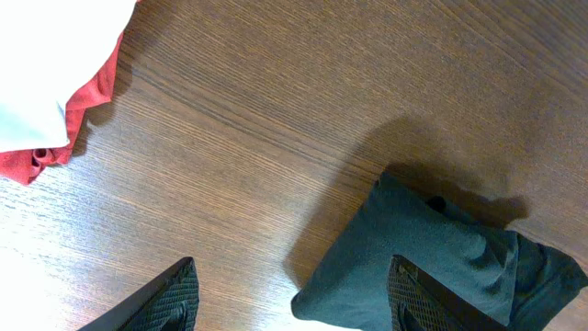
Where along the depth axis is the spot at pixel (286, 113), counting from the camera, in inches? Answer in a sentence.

The spot at pixel (286, 113) lies at roughly 10.4 inches from the camera.

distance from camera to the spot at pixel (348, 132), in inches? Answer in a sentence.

The spot at pixel (348, 132) has a depth from the camera of 10.8 inches.

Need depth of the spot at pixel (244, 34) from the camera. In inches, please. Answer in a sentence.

The spot at pixel (244, 34) appears at a camera distance of 9.4 inches.

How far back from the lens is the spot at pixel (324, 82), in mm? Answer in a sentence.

In this image, the depth of the spot at pixel (324, 82) is roughly 258 millimeters.

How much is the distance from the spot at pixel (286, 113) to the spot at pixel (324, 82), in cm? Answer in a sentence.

The real-world distance between the spot at pixel (286, 113) and the spot at pixel (324, 82) is approximately 4.3 centimeters.

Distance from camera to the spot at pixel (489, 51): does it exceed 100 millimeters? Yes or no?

yes

